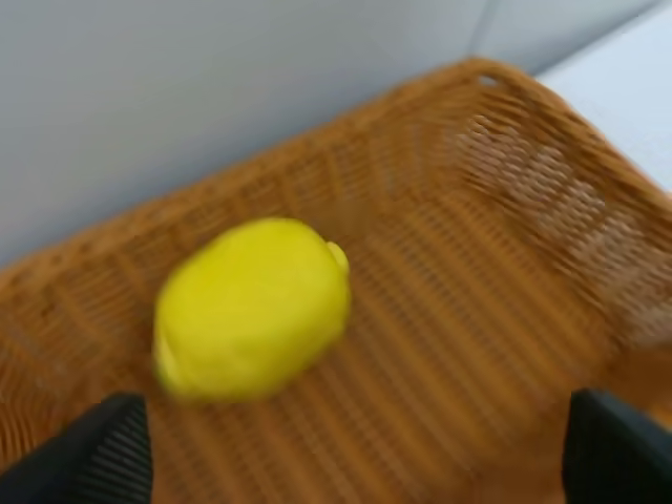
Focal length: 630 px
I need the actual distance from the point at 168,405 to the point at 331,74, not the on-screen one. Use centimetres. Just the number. 19.3
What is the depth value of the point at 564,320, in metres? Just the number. 0.363
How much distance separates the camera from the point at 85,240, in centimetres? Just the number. 27.4
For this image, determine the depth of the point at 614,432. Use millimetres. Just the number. 102
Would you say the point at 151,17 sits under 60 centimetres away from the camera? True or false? true
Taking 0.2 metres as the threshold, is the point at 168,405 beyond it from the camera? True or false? true
